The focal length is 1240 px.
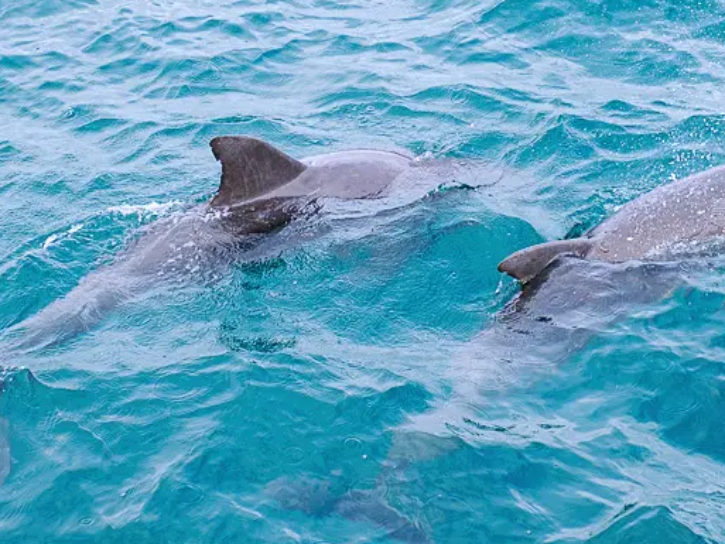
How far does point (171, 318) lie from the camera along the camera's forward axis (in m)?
11.3

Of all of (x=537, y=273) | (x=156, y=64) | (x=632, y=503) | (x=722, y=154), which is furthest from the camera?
(x=156, y=64)

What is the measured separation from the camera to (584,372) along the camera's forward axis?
10.5 m

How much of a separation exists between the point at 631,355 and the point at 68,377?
4.79 metres

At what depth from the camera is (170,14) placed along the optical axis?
16619 mm

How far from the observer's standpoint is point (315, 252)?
11849 millimetres

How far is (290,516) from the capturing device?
9.24m

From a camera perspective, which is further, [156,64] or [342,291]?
[156,64]

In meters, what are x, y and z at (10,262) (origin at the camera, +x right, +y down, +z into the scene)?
(-3.43, -0.10, 12.04)

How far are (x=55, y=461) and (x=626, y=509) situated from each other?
14.4 feet

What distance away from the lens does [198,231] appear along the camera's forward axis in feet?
39.3

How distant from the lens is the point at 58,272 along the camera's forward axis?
468 inches

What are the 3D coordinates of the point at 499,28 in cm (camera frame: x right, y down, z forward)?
(174, -309, 1566)

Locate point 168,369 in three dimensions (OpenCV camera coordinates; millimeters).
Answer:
(-1673, 840, 10731)

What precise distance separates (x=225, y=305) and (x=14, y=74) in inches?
231

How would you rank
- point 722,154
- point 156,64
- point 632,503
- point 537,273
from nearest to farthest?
point 632,503 < point 537,273 < point 722,154 < point 156,64

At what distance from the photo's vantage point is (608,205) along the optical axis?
12292 mm

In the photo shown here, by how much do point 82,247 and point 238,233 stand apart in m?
1.58

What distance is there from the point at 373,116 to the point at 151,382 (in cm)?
488

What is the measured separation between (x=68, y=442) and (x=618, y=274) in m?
4.98

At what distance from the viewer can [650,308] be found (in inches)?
433

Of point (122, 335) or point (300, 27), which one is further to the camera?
point (300, 27)

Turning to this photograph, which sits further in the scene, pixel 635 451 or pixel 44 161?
pixel 44 161
